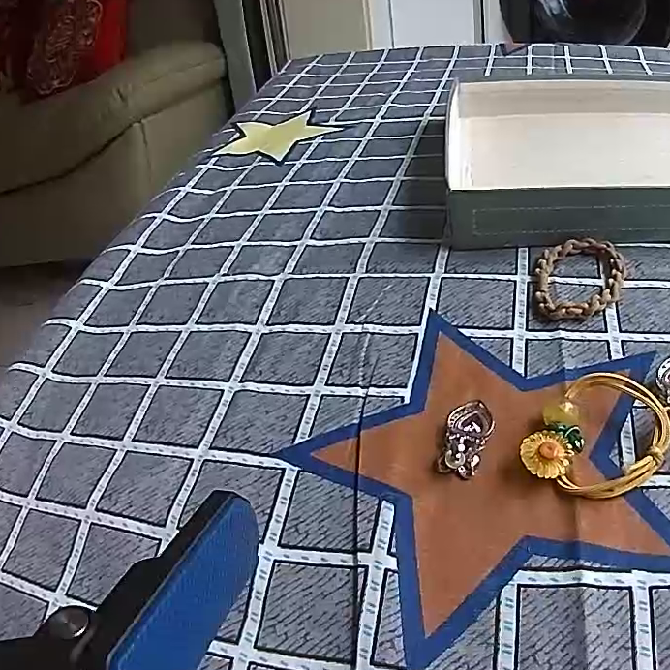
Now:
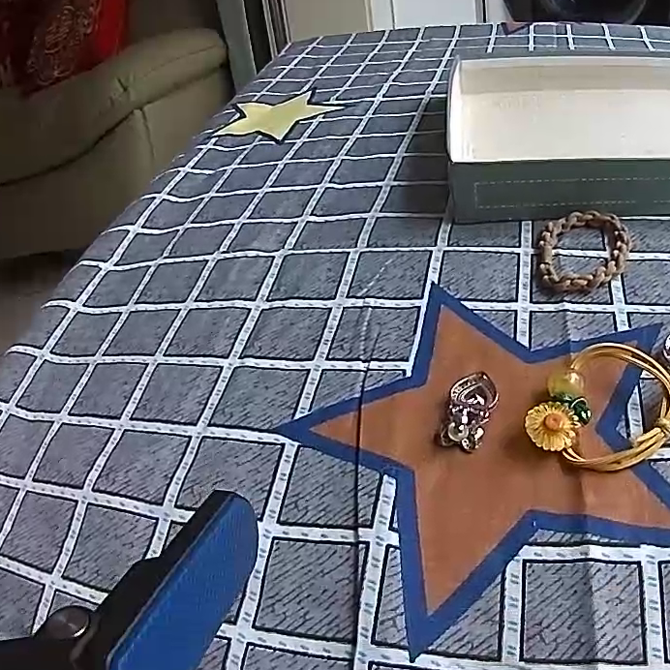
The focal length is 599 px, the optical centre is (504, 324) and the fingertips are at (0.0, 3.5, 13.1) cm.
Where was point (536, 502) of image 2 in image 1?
[531, 528]
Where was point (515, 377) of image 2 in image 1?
[511, 405]
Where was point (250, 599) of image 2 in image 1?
[251, 620]
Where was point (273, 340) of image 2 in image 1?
[273, 364]
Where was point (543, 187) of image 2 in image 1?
[540, 214]
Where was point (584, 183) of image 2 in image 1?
[580, 210]
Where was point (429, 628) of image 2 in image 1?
[426, 650]
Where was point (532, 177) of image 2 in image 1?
[530, 204]
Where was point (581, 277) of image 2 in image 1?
[576, 305]
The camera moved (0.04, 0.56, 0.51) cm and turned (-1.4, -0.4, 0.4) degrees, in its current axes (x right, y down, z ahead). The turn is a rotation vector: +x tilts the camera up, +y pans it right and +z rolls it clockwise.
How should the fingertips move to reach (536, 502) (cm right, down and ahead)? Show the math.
In image 1: (531, 528)
Lens distortion: too large to triangulate
Depth by eye ≈ 19.1 cm
Right of the camera ≈ 1.1 cm
Down from the camera ≈ 5.9 cm
Offset = (right, down, depth) - fingertips = (1.1, 5.9, 19.1) - (0.0, 3.5, 13.1) = (1.1, 2.4, 6.0) cm
Would closing now pinch that exact spot? no
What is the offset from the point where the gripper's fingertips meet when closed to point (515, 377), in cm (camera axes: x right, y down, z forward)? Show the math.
In image 1: (511, 405)
Lens distortion: small
Without the rotation = (511, 405) rotated by (1.4, 0.4, -0.4) degrees = (516, 390)
Shift in y = 390 - 377 = 13 px
Pixels from centre = 390 - 324 = 66 px
Depth = (focal length * move down - pixels from centre * move ahead) / shift = (599 * 0.56 - 66 * 0.51) / 13 = (335.44 - 33.66) / 13 = 301.78 / 13 = 23.2 cm
Right of the camera = (x - centre x) * depth / focal length = (515 - 504) * 23.2 / 599 = 0.4 cm
Down from the camera = (y - centre y) * depth / focal length = (377 - 324) * 23.2 / 599 = 2.1 cm
Offset = (right, down, depth) - fingertips = (0.4, 2.1, 23.2) - (0.0, 3.5, 13.1) = (0.4, -1.4, 10.1) cm
Would closing now pinch that exact spot? no
